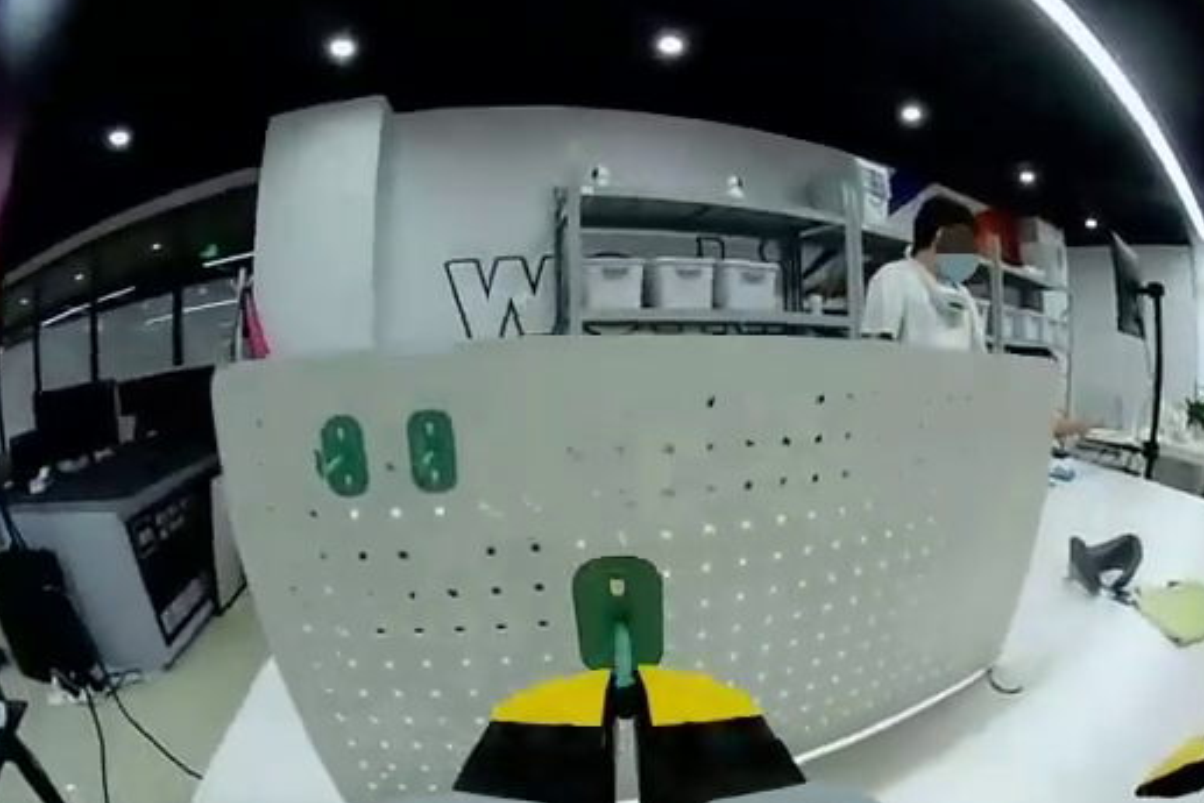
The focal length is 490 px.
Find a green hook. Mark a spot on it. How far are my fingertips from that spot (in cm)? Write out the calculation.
Where the fingertips would meet: at (604, 629), depth ≈ 12.4 cm
Green hook: at (618, 615), depth ≈ 12.9 cm
Forward = object depth - fingertip depth = 12.9 - 12.4 = 0.5 cm
Right of the fingertips ≈ 0.4 cm
Down from the fingertips ≈ -0.2 cm
Distance = sqrt(forward^2 + right^2 + down^2) = sqrt(0.5^2 + 0.4^2 + (-0.2)^2) = 0.7 cm
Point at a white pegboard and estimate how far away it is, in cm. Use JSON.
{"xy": [788, 545], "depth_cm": 30.9}
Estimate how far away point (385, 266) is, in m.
2.356
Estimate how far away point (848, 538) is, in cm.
32.0
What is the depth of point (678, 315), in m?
2.187
